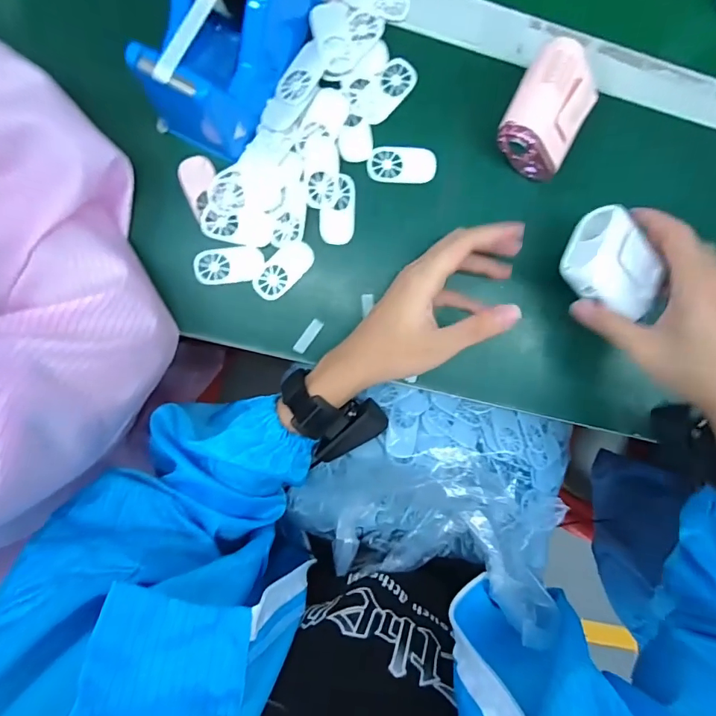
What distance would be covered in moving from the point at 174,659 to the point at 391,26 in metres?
0.472

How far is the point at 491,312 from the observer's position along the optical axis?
332 mm

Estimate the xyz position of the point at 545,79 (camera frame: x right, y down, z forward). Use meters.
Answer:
(0.144, -0.212, 0.351)

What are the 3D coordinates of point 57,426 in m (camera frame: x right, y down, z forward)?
(-0.201, 0.047, 0.319)

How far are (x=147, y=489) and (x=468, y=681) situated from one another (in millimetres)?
285

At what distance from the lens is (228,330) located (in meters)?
0.416

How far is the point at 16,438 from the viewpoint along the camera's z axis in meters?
0.289

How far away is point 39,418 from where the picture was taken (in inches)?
12.08

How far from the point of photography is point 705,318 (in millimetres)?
307

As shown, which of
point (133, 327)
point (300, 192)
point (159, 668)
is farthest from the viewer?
point (300, 192)

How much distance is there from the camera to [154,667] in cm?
22.1

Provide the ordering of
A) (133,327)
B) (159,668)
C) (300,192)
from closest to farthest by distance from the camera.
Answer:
(159,668) < (133,327) < (300,192)

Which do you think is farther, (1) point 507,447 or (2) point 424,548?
(1) point 507,447

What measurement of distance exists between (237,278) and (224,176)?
83 mm

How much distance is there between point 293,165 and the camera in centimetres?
39.7

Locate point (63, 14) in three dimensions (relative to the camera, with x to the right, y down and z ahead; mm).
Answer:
(-246, -287, 417)

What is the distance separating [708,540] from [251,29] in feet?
1.675

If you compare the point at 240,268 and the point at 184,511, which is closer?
the point at 184,511

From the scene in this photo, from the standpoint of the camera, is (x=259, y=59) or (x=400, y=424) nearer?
(x=259, y=59)

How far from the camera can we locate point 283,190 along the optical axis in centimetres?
39.8

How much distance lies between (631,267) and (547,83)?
0.155m

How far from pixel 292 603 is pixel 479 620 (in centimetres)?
13.0

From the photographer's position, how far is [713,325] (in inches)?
12.04
